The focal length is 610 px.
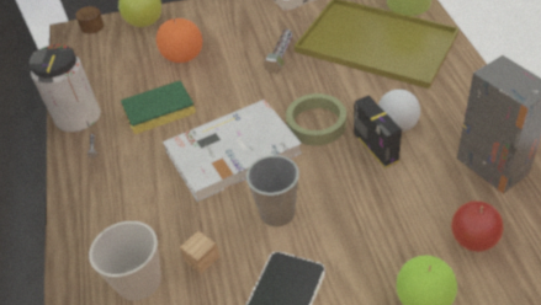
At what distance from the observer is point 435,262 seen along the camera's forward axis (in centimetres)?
71.1

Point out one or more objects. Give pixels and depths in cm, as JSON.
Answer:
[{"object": "ball", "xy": [401, 108], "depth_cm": 90.4}, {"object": "sponge", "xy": [158, 106], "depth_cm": 100.7}, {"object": "box", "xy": [377, 132], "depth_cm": 87.3}, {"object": "tray", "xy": [378, 42], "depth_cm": 110.8}]

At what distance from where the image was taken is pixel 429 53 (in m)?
1.074

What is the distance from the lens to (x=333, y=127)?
0.939 metres

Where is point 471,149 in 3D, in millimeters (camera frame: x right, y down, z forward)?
(291, -4, 860)

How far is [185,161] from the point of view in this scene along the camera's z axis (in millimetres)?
921

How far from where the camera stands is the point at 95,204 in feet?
2.984

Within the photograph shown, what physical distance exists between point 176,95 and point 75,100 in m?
0.153

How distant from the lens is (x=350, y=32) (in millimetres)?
1135

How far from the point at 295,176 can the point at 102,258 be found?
26.1cm

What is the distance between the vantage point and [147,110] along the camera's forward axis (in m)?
1.003

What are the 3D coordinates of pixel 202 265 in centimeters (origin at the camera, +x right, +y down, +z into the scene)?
(-8.6, 14.5, 80.2)

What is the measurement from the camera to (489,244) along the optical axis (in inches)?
29.67

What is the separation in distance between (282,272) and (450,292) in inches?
8.46

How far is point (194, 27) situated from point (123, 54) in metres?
0.154
